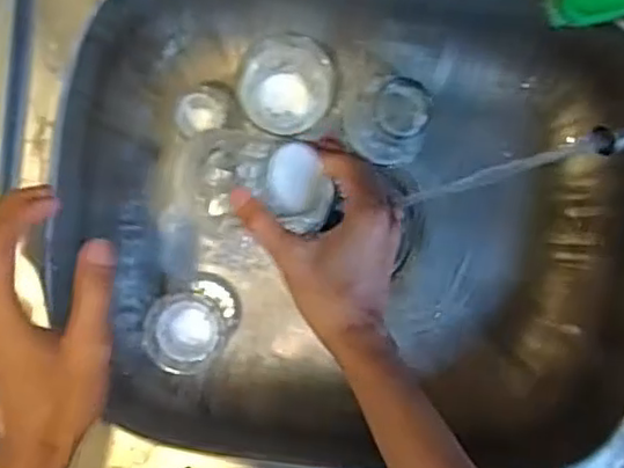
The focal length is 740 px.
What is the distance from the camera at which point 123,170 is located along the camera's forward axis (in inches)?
25.21

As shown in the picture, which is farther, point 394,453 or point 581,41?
point 581,41

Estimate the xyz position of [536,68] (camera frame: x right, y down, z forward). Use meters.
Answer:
(0.193, -0.139, 0.651)

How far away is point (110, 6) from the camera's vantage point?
0.559 metres

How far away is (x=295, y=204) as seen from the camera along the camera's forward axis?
1.590 ft

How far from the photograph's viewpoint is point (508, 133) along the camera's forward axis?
0.664 metres

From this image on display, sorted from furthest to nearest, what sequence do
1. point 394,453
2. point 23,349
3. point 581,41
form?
point 581,41
point 394,453
point 23,349

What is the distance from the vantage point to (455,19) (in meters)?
0.664

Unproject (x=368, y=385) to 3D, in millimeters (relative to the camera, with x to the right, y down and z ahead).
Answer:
(35, 93, 448)

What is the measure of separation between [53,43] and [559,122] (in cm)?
42.9

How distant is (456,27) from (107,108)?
1.002 ft

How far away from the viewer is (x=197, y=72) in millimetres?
661

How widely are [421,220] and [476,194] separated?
0.055m

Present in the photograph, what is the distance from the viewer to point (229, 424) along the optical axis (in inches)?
25.53

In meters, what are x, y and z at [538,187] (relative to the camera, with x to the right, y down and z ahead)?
(0.209, -0.042, 0.685)

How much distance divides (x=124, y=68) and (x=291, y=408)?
320mm

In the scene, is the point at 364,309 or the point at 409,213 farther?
the point at 409,213

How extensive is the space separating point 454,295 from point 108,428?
0.327 m

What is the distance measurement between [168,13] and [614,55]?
0.361m

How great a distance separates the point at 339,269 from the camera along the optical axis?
46.2 centimetres

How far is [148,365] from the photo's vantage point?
64.0 cm

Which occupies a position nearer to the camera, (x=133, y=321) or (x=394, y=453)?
(x=394, y=453)

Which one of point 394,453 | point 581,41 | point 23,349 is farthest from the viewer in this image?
point 581,41
